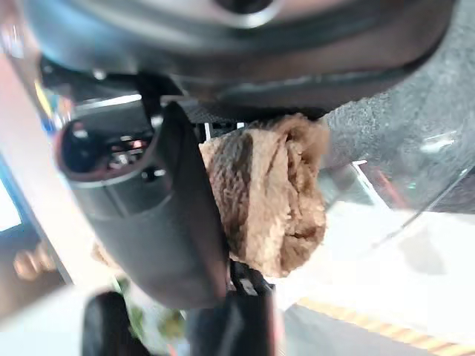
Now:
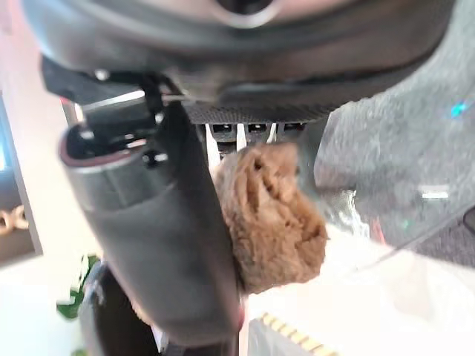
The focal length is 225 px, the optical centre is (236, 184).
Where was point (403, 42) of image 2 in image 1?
on the gripper
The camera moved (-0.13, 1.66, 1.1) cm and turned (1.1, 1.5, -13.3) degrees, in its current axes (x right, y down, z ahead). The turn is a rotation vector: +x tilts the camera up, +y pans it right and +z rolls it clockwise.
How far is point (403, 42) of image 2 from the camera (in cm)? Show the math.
In image 1: it moves with the camera, so can't triangulate
Estimated depth ≈ 4.8 cm
